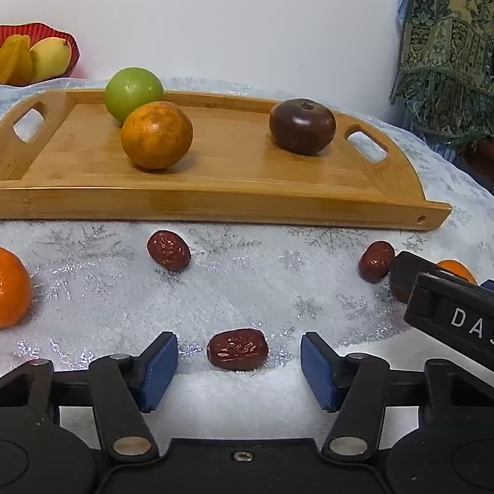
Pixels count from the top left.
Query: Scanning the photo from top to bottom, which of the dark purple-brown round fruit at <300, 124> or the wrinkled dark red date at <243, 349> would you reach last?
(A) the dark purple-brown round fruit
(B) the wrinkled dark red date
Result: (B)
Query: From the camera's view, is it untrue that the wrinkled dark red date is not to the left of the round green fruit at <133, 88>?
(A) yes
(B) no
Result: (B)
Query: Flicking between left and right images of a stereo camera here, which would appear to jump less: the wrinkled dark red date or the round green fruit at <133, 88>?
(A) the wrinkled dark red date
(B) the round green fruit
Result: (B)
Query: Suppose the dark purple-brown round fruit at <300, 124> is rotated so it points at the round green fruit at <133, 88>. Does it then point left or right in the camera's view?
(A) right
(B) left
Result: (B)
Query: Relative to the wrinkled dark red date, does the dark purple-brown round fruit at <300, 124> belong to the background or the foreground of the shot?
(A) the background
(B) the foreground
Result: (A)
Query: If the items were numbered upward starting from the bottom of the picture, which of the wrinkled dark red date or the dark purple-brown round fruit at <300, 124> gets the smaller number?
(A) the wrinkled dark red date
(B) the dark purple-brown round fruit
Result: (A)
